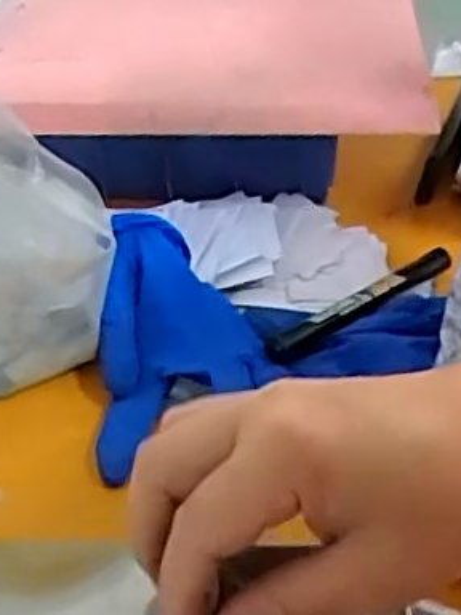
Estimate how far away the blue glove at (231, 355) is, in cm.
52.7
